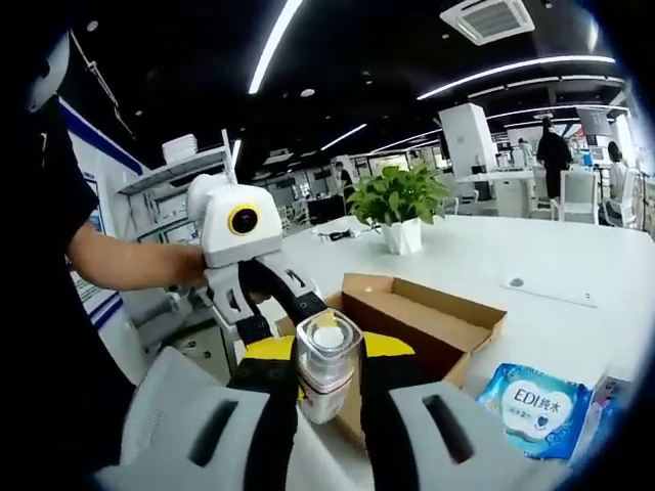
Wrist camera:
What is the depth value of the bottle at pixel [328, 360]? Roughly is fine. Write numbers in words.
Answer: nine centimetres
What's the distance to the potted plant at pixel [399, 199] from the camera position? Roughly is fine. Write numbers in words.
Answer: sixty-six centimetres
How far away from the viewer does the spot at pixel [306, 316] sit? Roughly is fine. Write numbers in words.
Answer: sixteen centimetres
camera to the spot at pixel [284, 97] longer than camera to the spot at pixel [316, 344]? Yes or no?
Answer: yes
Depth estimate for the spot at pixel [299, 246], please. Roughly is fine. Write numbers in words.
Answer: one hundred thirty-six centimetres
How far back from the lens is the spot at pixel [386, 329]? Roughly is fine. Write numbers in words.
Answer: thirty-three centimetres
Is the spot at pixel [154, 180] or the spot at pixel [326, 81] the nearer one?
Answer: the spot at pixel [154, 180]
